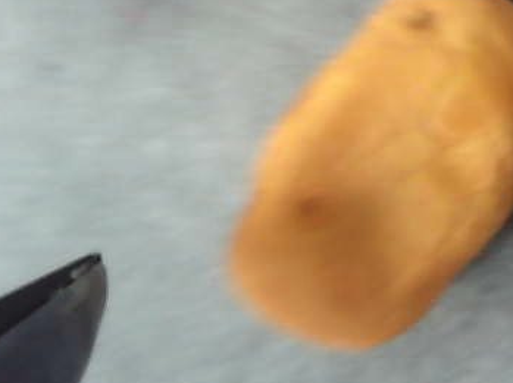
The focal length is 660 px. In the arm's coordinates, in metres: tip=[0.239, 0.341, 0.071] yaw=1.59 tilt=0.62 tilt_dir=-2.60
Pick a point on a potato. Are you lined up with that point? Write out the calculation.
Potato: at (403, 154)
Spot straight below the gripper: (358, 271)
Offset right in the image ≈ 0.010 m
Offset up in the image ≈ 0.025 m
Image right, in the arm's axes = (cos(yaw), sin(yaw)) = (cos(1.59), sin(1.59)) = (-0.019, 1.000)
Image up, in the arm's axes = (-sin(yaw), cos(yaw)) = (-1.000, -0.019)
Move = offset right × image right + offset up × image up = 0.010 × (-0.019, 1.000) + 0.025 × (-1.000, -0.019) = (-0.025, 0.010) m
Goal = tip + move = (0.239, 0.341) + (-0.025, 0.010) = (0.214, 0.351) m
Length of the move = √((-0.025)² + 0.010²) = 0.027 m
Lined up (within 0.02 m)? 0.027 ≥ 0.02, so no
